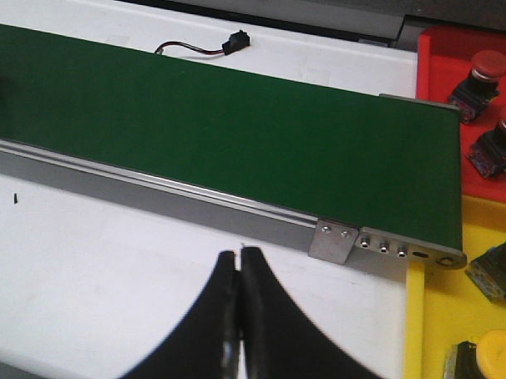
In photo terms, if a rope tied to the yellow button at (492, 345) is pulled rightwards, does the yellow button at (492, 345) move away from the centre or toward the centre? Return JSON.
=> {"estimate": "away from the centre"}
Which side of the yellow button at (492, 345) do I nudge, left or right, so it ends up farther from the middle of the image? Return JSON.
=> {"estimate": "left"}
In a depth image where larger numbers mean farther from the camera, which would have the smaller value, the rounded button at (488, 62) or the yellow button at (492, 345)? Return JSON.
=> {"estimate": "the yellow button"}
